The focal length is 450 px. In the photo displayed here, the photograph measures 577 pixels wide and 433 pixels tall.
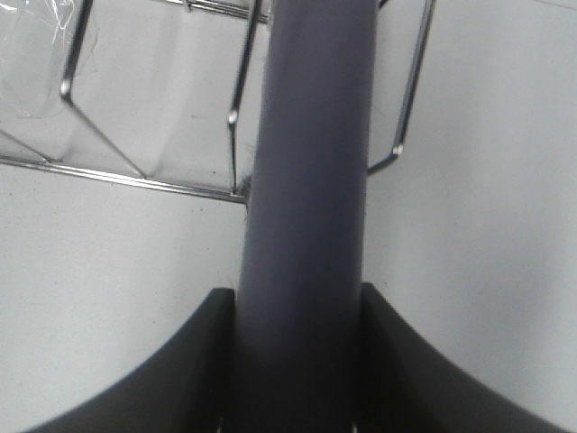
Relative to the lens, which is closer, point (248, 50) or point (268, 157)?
point (268, 157)

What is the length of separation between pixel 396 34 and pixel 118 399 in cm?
18.9

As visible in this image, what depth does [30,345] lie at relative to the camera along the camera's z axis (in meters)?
0.181

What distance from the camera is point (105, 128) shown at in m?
0.188

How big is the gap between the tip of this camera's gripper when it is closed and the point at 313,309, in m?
0.029

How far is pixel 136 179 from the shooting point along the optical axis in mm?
189

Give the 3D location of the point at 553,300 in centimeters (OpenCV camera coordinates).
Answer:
(12.3, 4.6, 21.2)

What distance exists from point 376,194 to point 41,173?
141 mm

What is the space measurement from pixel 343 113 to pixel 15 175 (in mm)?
148

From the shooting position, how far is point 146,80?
0.191 meters

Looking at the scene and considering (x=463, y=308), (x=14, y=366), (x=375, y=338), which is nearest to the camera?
(x=375, y=338)

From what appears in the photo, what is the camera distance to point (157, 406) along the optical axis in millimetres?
67

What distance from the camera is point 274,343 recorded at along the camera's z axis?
0.093 metres

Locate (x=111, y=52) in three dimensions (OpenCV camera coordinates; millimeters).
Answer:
(-74, -62, 190)

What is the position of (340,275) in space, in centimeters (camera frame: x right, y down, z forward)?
(1.1, 1.6, 9.7)

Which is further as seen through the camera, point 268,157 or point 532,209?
point 532,209

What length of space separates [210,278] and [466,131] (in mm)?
134

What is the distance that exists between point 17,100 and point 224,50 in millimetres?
86

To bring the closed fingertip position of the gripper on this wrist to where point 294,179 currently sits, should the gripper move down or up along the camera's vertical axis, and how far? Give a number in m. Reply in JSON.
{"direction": "up", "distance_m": 0.036}

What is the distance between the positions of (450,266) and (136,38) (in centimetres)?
17.0

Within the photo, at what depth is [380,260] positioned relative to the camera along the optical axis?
0.202 meters

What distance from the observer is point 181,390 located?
72mm

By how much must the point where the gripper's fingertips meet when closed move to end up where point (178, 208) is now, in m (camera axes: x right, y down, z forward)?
(-0.047, -0.028, 0.071)

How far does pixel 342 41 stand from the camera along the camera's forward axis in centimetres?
10.1

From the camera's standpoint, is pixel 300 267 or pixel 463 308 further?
pixel 463 308

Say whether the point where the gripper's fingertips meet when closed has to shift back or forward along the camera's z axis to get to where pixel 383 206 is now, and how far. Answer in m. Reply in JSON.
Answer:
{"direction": "forward", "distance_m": 0.083}

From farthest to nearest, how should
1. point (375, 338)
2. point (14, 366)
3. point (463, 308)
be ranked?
point (463, 308) → point (14, 366) → point (375, 338)
